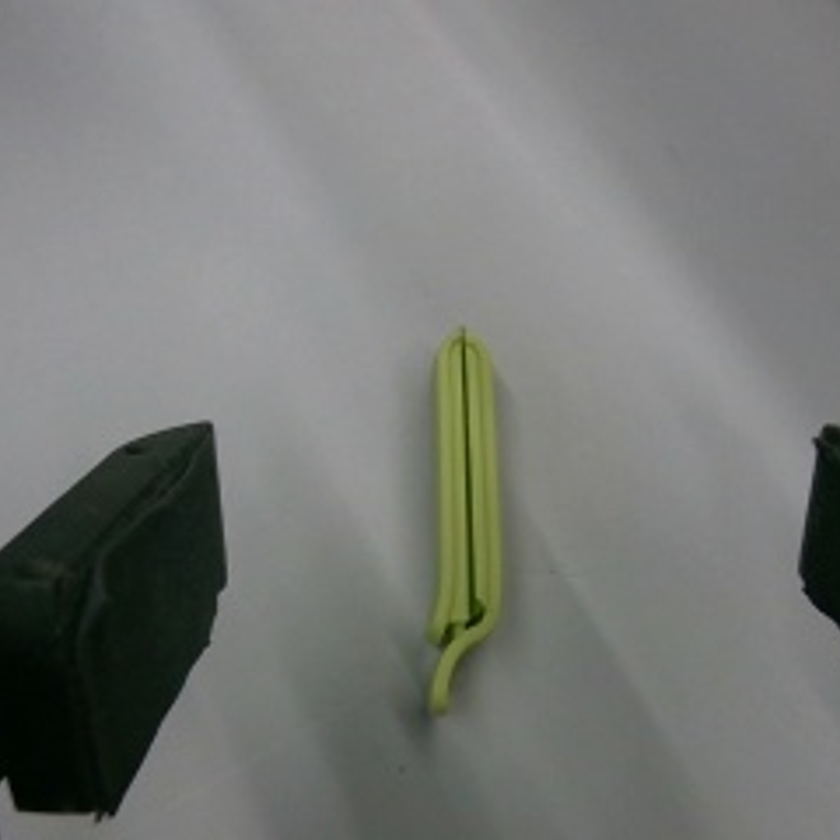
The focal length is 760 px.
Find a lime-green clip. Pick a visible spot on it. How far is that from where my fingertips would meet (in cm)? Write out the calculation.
Where the fingertips would meet: at (510, 463), depth ≈ 11.2 cm
Lime-green clip: at (470, 509), depth ≈ 13.8 cm
Forward = object depth − fingertip depth = 13.8 − 11.2 = 2.6 cm
Right of the fingertips ≈ -0.5 cm
Down from the fingertips ≈ 1.0 cm
Total distance = √(forward² + right² + down²) = √(2.6² + (-0.5)² + 1.0²) = 2.8 cm
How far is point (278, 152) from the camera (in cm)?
17.0
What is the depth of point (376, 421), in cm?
14.8
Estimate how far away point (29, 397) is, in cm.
14.4
